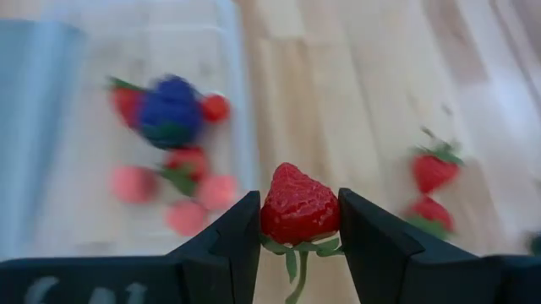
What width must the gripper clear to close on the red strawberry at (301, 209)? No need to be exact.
3 cm

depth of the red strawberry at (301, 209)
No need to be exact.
9 cm

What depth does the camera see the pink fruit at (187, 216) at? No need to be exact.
20 cm

